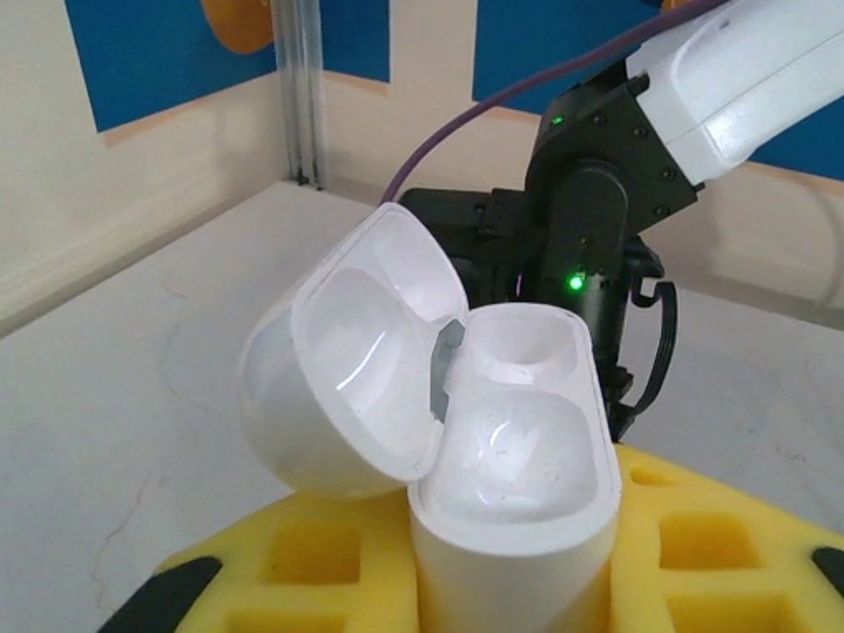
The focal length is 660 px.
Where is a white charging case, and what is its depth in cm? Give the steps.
Location: (366, 396)
Edge pixels: (307, 276), (601, 569)
Span in the image = √((601 - 307)² + (569 - 276)²) = 415 px
Actual span ≈ 4.1 cm
Distance from the camera = focal length × actual span / span in the image = 660 × 4.1 / 415 = 6.5 cm
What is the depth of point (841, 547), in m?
0.064
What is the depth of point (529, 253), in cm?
30.7
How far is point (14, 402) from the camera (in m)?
0.481
